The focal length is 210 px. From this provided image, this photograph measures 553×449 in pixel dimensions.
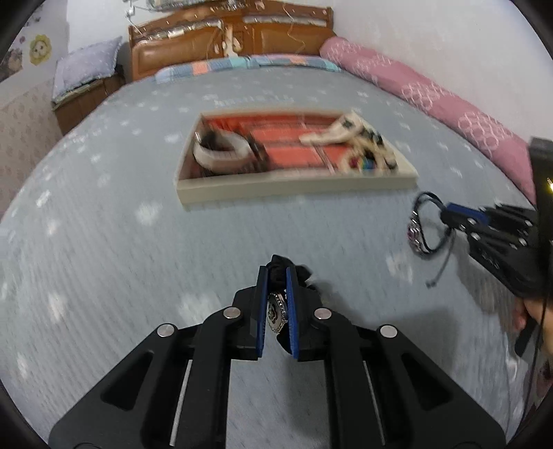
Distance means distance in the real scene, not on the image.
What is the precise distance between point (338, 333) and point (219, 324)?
0.04m

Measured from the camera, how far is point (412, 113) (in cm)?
61.1

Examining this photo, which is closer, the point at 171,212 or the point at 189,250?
the point at 189,250

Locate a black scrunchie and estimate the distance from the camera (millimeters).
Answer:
(278, 273), 123 millimeters

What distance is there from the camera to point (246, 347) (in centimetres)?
6.2

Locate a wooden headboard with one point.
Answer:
(228, 38)

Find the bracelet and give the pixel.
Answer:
[423,228]

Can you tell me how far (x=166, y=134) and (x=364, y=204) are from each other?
16.11 inches

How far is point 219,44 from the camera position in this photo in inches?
47.32

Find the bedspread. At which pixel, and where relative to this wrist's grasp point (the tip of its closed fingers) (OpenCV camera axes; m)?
(138, 259), offset (-0.142, 0.006, 0.055)

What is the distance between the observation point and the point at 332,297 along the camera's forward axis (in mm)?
172

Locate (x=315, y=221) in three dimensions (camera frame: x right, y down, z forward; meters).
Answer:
(0.042, 0.001, 0.230)

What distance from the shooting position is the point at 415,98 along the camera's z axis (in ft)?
2.31

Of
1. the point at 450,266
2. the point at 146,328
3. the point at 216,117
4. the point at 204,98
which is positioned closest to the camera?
the point at 146,328

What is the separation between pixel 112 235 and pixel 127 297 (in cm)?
9.1

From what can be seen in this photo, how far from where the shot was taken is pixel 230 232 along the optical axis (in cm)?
21.6

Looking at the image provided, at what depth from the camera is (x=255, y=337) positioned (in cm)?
6.7

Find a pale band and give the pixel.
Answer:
[221,155]

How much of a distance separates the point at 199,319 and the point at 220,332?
0.11 metres

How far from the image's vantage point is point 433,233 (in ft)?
0.73

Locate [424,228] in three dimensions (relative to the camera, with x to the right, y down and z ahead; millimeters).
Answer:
(191, 11, 229)

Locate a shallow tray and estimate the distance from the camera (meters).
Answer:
(294, 187), 0.244 meters

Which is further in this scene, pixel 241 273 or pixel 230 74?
pixel 230 74
